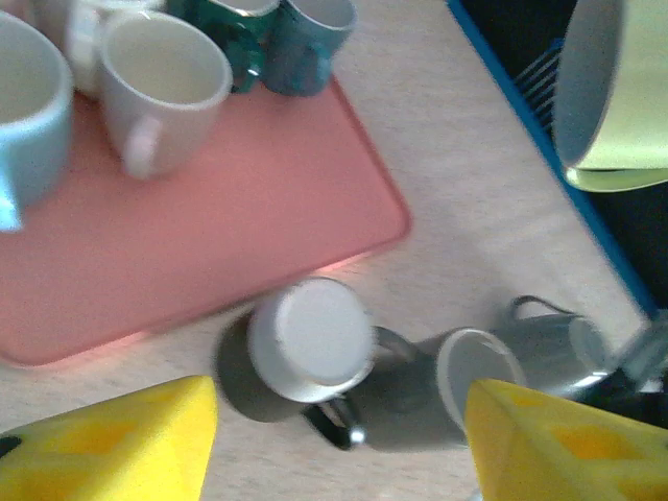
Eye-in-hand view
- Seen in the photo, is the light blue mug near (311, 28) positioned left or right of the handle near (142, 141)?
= right
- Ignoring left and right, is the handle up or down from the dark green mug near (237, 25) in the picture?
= down
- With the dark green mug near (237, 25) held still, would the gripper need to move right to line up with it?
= no
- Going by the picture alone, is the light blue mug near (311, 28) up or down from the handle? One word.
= up
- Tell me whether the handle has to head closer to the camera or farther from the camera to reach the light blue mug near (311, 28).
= farther
